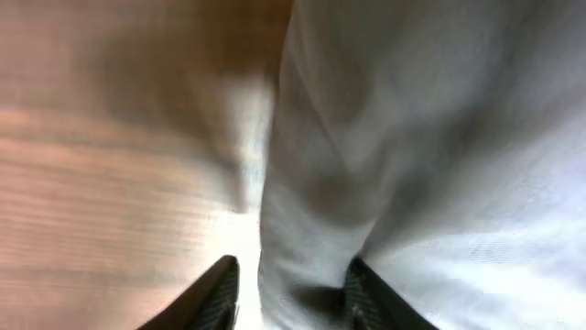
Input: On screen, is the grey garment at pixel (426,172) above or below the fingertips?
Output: above
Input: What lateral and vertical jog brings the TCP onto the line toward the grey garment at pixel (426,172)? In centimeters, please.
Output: right 4.6 cm, up 2.6 cm
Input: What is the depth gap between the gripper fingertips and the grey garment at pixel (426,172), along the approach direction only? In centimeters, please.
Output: 1.9 cm
